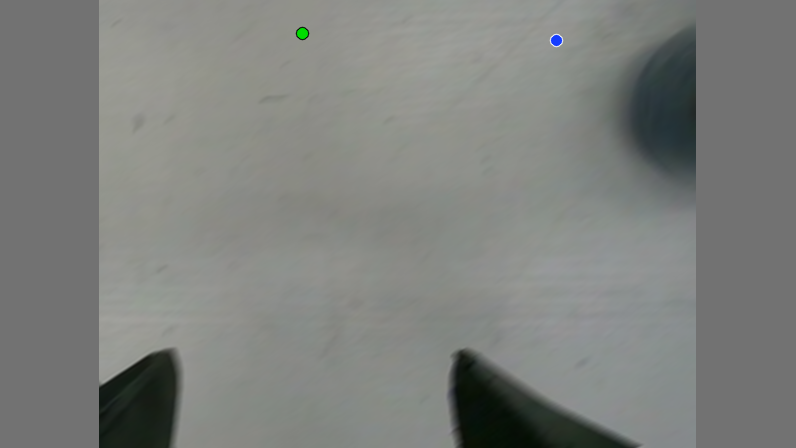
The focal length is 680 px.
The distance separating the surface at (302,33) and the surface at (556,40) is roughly 10 cm.
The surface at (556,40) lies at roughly 29 cm from the camera.
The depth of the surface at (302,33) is 29 cm.
